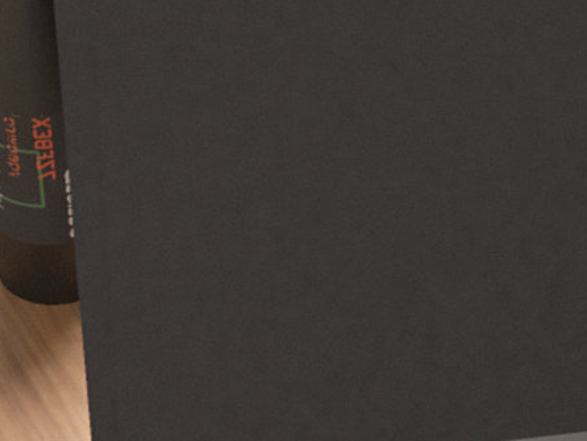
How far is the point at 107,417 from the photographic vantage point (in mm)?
407

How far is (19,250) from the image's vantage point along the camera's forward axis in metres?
0.592

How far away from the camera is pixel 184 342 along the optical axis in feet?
1.276

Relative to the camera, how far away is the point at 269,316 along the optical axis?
388 millimetres

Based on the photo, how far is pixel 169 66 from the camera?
318 millimetres

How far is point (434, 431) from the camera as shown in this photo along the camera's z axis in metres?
0.443

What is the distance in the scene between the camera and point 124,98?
1.057 feet

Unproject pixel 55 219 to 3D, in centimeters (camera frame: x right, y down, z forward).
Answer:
(-10.7, -0.1, 57.6)

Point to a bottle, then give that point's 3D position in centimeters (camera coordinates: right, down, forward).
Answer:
(20, 70), at (-11.1, -6.1, 52.0)

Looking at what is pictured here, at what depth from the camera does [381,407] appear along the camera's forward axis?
0.428 meters

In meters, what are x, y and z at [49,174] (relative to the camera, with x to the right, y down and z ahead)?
(-0.107, -0.020, 0.558)

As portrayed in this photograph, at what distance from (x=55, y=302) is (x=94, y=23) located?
1.067ft
